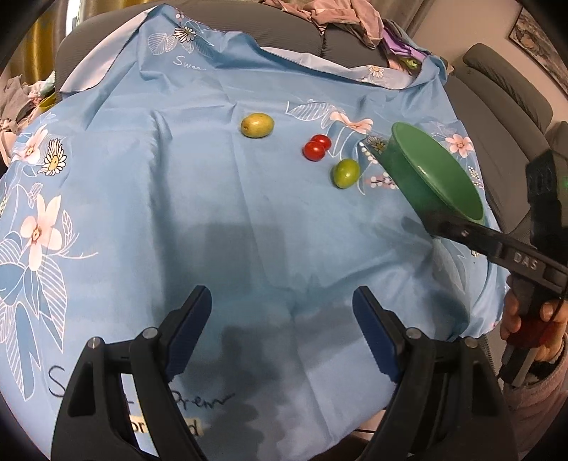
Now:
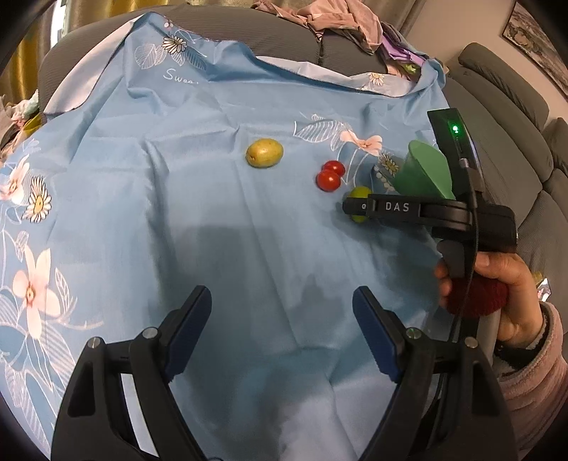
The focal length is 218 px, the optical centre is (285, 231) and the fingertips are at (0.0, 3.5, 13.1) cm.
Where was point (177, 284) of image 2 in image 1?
[168, 223]
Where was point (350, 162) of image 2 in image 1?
[337, 138]
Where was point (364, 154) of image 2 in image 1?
[350, 131]
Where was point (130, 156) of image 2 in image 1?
[139, 121]
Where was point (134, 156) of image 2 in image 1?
[142, 121]
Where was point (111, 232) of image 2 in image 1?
[117, 180]
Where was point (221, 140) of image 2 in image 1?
[219, 113]
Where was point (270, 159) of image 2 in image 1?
[261, 130]
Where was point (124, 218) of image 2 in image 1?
[129, 167]
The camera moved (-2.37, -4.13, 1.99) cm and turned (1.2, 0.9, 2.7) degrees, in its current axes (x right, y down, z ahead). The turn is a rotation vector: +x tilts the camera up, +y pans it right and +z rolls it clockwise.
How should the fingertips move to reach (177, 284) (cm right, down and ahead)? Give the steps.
Same point in image 1: (168, 223)
Lens distortion: too large to triangulate
Estimated depth ≈ 15.3 cm
Right of the camera ≈ -8.4 cm
Down from the camera ≈ 4.1 cm
Offset = (right, down, depth) - fingertips = (-8.4, 4.1, 15.3) - (0.0, 3.5, 13.1) = (-8.4, 0.6, 2.2) cm
If I closed now, would that point be between the fingertips? no
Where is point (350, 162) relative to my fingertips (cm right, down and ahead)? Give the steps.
Same point in image 1: (337, 138)
Lens distortion: too large to triangulate
Estimated depth ≈ 29.1 cm
Right of the camera ≈ 9.4 cm
Down from the camera ≈ -9.9 cm
Offset = (right, down, depth) - fingertips = (9.4, -9.9, 29.1) - (0.0, 3.5, 13.1) = (9.4, -13.4, 16.0) cm
If I closed now, would that point be between the fingertips? no
